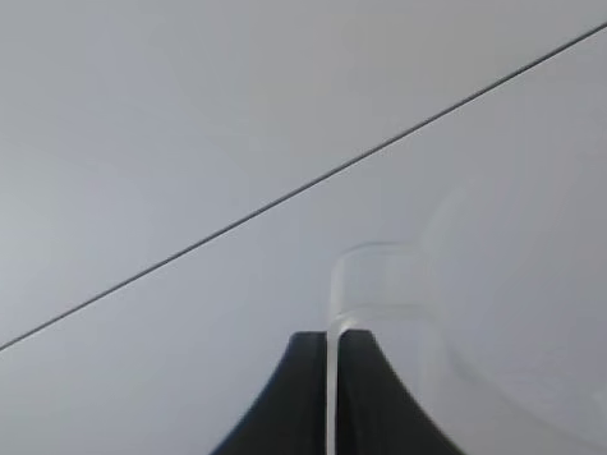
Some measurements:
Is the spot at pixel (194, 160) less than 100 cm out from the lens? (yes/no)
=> Yes
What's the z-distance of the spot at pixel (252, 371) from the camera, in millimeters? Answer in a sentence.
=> Looking through the camera, the spot at pixel (252, 371) is about 438 mm away.
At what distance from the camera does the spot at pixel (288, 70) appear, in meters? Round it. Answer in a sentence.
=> From the lens, the spot at pixel (288, 70) is about 0.48 m away.
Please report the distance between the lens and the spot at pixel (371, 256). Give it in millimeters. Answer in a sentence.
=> The spot at pixel (371, 256) lies at roughly 437 mm from the camera.
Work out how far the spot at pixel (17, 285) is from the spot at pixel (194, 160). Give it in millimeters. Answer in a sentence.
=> The vector from the spot at pixel (17, 285) to the spot at pixel (194, 160) has a length of 155 mm.
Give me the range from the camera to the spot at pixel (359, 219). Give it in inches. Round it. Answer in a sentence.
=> Along the camera's viewing axis, the spot at pixel (359, 219) is 17 in out.
